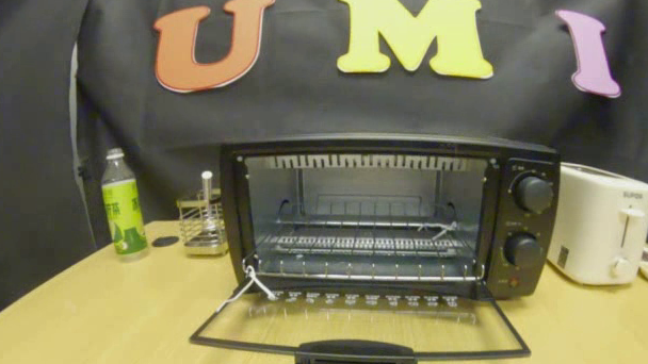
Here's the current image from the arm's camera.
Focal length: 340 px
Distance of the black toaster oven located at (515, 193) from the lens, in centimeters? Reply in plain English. Looking through the camera, the black toaster oven located at (515, 193) is about 28.5 centimetres away.
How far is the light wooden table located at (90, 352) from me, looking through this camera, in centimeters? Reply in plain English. In this image, the depth of the light wooden table located at (90, 352) is roughly 23.9 centimetres.
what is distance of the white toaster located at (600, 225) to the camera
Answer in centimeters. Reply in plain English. From where the picture was taken, the white toaster located at (600, 225) is about 31.9 centimetres away.
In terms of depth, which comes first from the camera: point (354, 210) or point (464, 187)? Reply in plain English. Depth-wise, of point (354, 210) and point (464, 187), the nearer is point (464, 187).
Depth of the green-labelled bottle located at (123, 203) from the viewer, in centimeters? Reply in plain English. From where the picture was taken, the green-labelled bottle located at (123, 203) is about 48.0 centimetres away.
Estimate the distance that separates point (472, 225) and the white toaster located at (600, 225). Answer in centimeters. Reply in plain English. Going straight from point (472, 225) to the white toaster located at (600, 225) covers 18.6 centimetres.
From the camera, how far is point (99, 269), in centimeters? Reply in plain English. The camera sees point (99, 269) at a depth of 45.8 centimetres.
